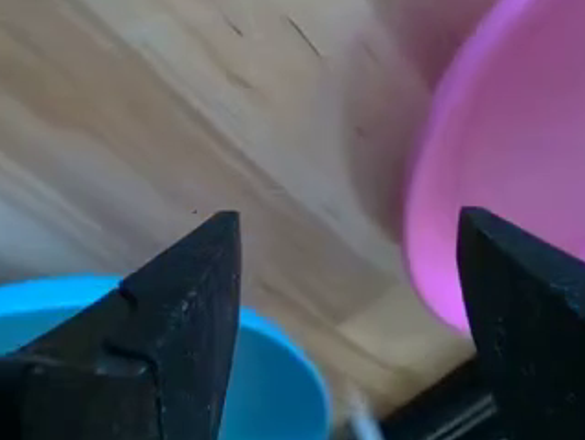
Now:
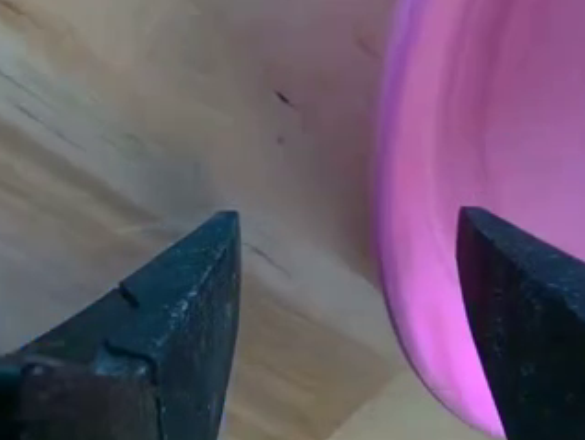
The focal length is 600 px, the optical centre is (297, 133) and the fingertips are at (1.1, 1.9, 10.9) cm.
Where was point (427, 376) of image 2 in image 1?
[422, 295]
